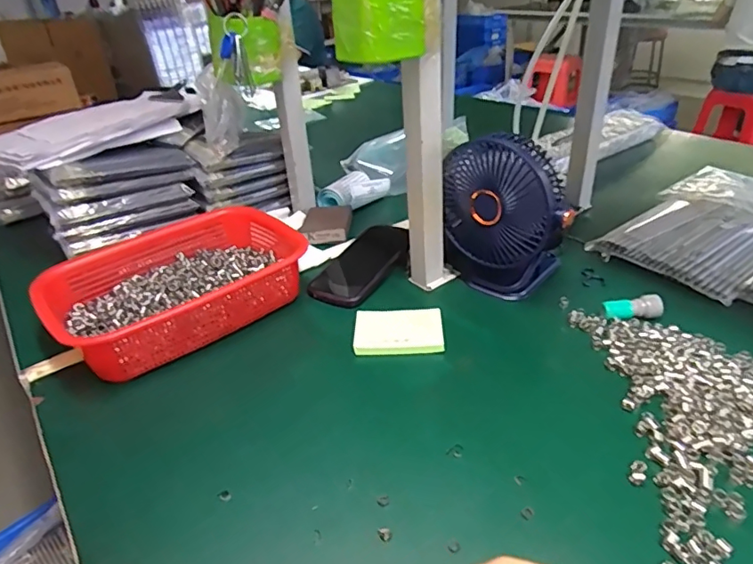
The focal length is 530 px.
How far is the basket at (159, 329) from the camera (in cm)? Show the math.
Edge pixels: (47, 332), (306, 241)
True span ~ 33.6 cm
Apparent span = sqrt((306 - 47)**2 + (332 - 241)**2) = 275 px
Distance from the camera = focal length * true span / apparent span = 530 * 33.6 / 275 = 64.8 cm
